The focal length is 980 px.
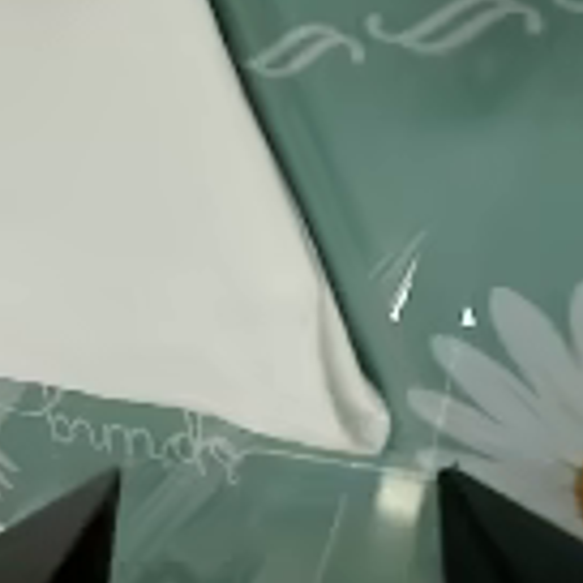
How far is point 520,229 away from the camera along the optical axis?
205 millimetres

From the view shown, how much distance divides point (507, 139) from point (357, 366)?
0.083 m

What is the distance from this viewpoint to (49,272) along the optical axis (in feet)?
0.991

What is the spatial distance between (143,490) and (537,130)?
22.9 cm

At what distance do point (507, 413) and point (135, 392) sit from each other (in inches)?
5.23

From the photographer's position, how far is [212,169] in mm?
237

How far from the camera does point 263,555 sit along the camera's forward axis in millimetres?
350

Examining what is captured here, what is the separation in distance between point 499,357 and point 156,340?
0.111 m

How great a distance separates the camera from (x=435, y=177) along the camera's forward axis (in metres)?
0.208

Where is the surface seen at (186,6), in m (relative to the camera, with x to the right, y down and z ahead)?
(-0.022, -0.061, 0.209)

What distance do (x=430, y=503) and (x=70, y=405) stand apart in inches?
5.56

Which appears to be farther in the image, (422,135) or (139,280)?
(139,280)

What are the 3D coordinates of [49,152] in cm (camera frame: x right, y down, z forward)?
(-6.6, -3.8, 26.6)

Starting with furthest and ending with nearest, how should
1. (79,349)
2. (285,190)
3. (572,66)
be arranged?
(79,349)
(285,190)
(572,66)

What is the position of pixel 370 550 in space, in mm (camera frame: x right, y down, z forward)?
(25, 82, 310)

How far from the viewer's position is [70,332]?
0.319m

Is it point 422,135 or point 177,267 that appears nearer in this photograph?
point 422,135

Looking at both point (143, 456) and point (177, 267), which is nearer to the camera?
point (177, 267)

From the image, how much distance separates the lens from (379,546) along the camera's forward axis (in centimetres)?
30.6

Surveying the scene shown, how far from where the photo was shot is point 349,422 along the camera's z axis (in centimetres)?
27.1

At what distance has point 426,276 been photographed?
0.225m

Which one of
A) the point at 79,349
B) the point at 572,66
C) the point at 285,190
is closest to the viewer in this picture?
the point at 572,66
